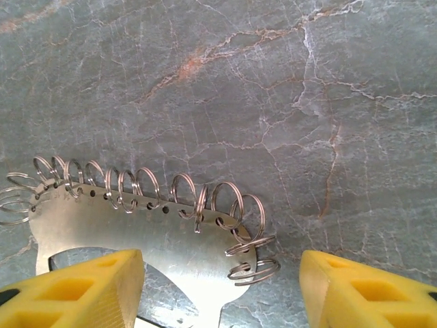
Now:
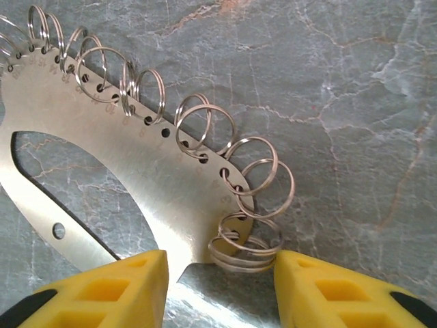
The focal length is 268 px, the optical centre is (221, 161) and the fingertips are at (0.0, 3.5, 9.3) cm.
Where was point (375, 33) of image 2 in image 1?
[288, 76]
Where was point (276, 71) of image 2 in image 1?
[225, 114]
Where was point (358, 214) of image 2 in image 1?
[303, 209]
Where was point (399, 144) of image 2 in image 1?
[321, 151]
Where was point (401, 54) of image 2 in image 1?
[308, 87]
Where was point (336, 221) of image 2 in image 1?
[290, 217]
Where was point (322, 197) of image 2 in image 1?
[275, 201]
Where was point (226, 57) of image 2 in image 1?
[188, 111]
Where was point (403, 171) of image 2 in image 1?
[328, 170]
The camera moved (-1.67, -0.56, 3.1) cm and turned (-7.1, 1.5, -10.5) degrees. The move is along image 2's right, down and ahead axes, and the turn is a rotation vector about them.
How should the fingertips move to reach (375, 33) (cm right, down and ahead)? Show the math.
Same point in image 1: (288, 76)
Lens distortion: small
Corrected for the turn = (288, 76) rotated by (7.1, -1.5, 10.5) degrees = (301, 53)
Parallax in x = 301 − 375 = -74 px
Pixels from centre = 301 − 221 = 80 px
Depth = (focal length × move right − pixels from centre × move ahead) / parallax = (268 × (-1.67) − 80 × 3.1) / (-74) = (-447.56 − 248) / (-74) = -695.56 / (-74) = 9.4 cm
Right of the camera = (x − centre x) × depth / focal length = (375 − 221) × 9.4 / 268 = 5.4 cm
Down from the camera = (y − centre y) × depth / focal length = (33 − 161) × 9.4 / 268 = -4.5 cm
Offset = (right, down, depth) − fingertips = (5.4, -4.5, 9.4) − (0.0, 3.5, 9.3) = (5.4, -8.0, 0.1) cm
Would closing now pinch that exact spot? no
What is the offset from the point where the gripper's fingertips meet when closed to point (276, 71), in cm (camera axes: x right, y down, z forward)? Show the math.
Same point in image 1: (225, 114)
Lens distortion: small
Corrected for the turn = (225, 114) rotated by (7.1, -1.5, 10.5) degrees = (230, 80)
Parallax in x = 230 − 276 = -46 px
Pixels from centre = 230 − 221 = 9 px
Depth = (focal length × move right − pixels from centre × move ahead) / parallax = (268 × (-1.67) − 9 × 3.1) / (-46) = (-447.56 − 27.9) / (-46) = -475.46 / (-46) = 10.3 cm
Right of the camera = (x − centre x) × depth / focal length = (276 − 221) × 10.3 / 268 = 2.1 cm
Down from the camera = (y − centre y) × depth / focal length = (71 − 161) × 10.3 / 268 = -3.5 cm
Offset = (right, down, depth) − fingertips = (2.1, -3.5, 10.3) − (0.0, 3.5, 9.3) = (2.1, -7.0, 1.0) cm
Would closing now pinch that exact spot? no
